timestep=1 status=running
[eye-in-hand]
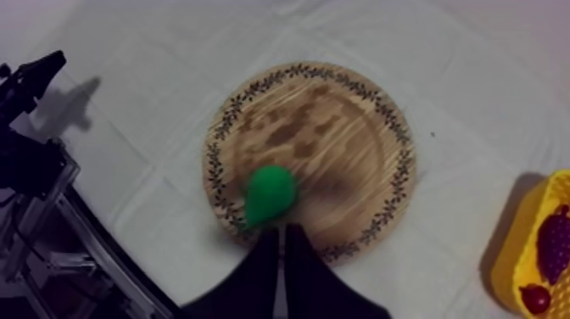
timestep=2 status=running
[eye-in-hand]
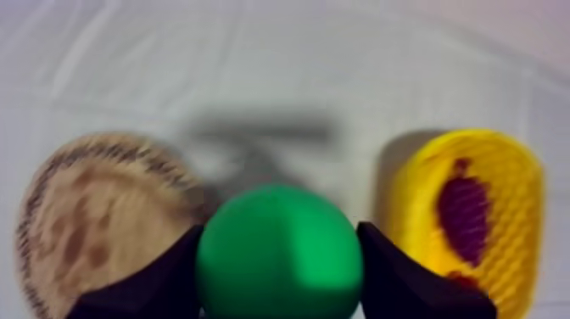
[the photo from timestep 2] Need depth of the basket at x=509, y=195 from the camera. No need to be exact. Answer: About 0.33 meters.
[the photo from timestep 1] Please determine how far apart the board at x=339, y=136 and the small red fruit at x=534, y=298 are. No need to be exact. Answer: About 0.40 meters.
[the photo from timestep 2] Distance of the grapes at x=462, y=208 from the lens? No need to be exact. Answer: About 0.33 meters.
